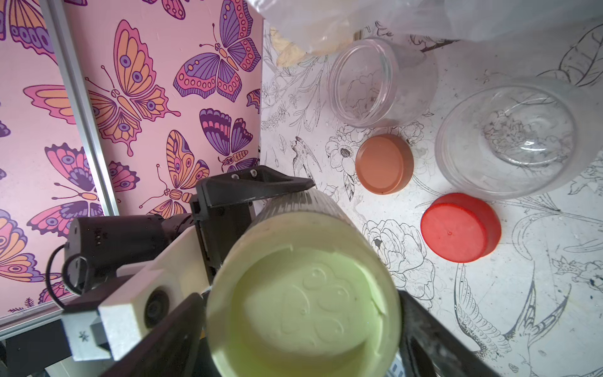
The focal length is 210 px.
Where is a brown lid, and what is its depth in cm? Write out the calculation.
Position in the image: (384, 157)
Endpoints: (356, 171), (412, 157)
Apparent size = √((412 - 356)² + (171 - 157)²) = 58 px
Actual size ≈ 8.2 cm
Depth = focal length × actual size / apparent size = 210 × 8.2 / 58 = 29.7 cm
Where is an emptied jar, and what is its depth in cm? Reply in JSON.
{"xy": [382, 81], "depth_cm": 19.8}
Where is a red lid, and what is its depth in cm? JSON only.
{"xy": [459, 221], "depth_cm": 22.8}
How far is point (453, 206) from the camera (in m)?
0.231
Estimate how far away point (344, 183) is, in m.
0.394
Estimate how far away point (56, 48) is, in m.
0.389
